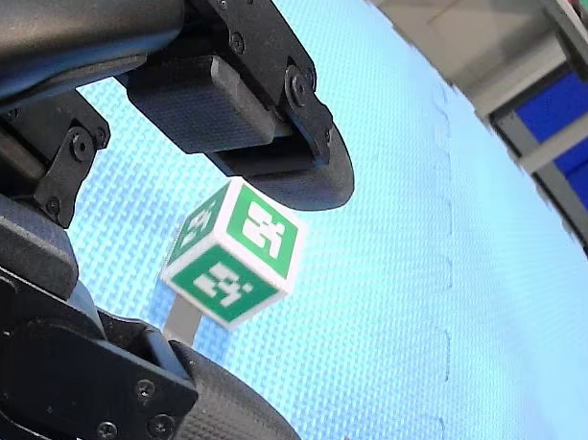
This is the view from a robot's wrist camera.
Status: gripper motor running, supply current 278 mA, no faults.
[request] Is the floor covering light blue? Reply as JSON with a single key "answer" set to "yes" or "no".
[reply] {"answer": "yes"}
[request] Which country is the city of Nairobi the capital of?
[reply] Kenya
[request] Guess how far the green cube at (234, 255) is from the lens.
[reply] About 201mm.
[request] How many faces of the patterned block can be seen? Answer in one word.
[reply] Three
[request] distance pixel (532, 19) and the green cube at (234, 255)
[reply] About 2385mm.
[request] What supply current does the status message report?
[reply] 278 mA
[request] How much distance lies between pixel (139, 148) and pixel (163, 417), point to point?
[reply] About 168mm.
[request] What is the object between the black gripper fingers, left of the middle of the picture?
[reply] It is a green and white cube with blocky white patterns on its faces.
